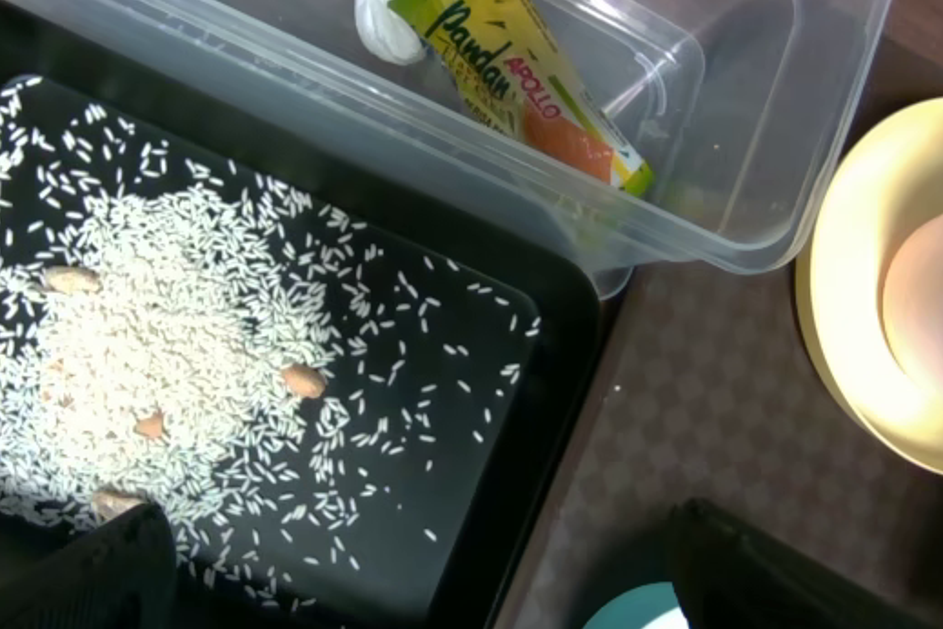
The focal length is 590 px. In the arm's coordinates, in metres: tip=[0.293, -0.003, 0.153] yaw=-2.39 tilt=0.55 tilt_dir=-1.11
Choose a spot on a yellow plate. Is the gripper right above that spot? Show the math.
Yellow plate: at (914, 169)
Going straight down, the gripper lands at: (348, 427)
Offset right in the image ≈ 0.281 m
Offset up in the image ≈ 0.128 m
Image right, in the arm's axes = (cos(yaw), sin(yaw)) = (cos(-2.39), sin(-2.39)) = (-0.731, -0.683)
Image up, in the arm's axes = (-sin(yaw), cos(yaw)) = (0.683, -0.731)
Move = offset right × image right + offset up × image up = 0.281 × (-0.731, -0.683) + 0.128 × (0.683, -0.731) = (-0.118, -0.285) m
Target = tip + move = (0.293, -0.003) + (-0.118, -0.285) = (0.175, -0.288) m
Length of the move = √((-0.118)² + (-0.285)²) = 0.308 m
Lined up (within 0.02 m)? 0.308 ≥ 0.02, so no
